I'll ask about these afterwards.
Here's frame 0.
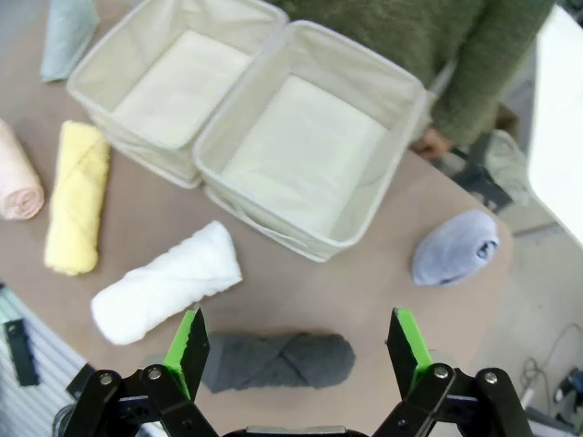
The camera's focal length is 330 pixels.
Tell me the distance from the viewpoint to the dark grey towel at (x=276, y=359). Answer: 0.398 m
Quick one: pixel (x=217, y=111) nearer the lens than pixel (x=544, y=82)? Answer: yep
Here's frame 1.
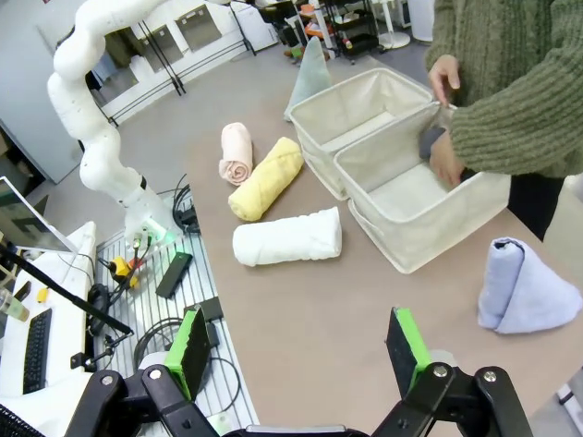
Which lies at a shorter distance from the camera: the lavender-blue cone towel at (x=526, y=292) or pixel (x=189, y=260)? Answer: the lavender-blue cone towel at (x=526, y=292)
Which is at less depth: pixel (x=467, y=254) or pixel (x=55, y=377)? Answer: pixel (x=467, y=254)
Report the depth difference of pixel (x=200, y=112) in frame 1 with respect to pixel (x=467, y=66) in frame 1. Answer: 2.648 m
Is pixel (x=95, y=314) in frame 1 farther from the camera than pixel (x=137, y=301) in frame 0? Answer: yep
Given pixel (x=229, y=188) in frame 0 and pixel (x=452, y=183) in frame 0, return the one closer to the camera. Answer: pixel (x=229, y=188) in frame 0
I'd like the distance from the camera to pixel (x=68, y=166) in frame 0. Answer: 0.400 m
